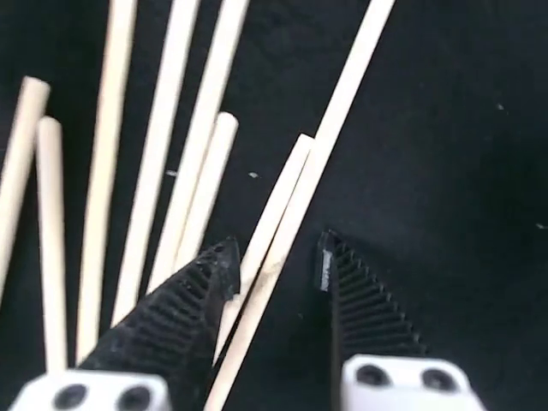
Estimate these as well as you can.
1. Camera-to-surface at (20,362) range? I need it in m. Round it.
From the lens, the surface at (20,362) is about 0.13 m away.
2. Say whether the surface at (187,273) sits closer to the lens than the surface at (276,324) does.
Yes
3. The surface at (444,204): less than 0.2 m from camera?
Yes
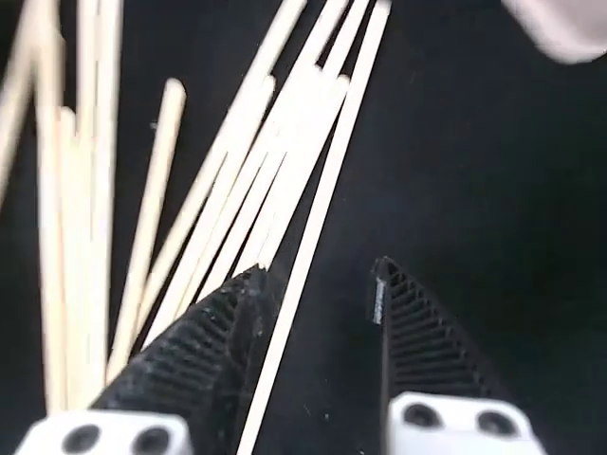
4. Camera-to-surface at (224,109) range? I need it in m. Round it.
From the lens, the surface at (224,109) is about 0.16 m away.
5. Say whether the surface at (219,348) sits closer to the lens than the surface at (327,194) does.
Yes
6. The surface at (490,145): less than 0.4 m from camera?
Yes
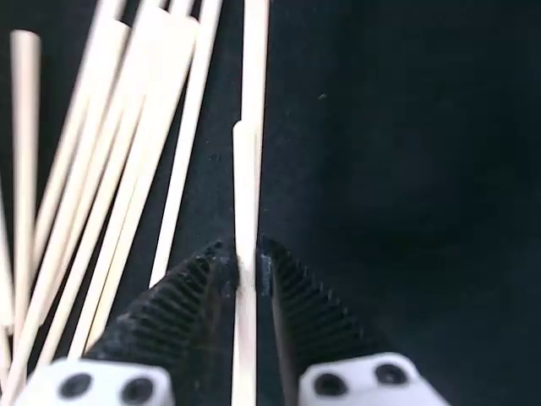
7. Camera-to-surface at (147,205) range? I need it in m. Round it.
From the lens, the surface at (147,205) is about 0.16 m away.
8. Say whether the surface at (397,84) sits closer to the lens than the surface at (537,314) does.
Yes
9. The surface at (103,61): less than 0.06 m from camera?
No
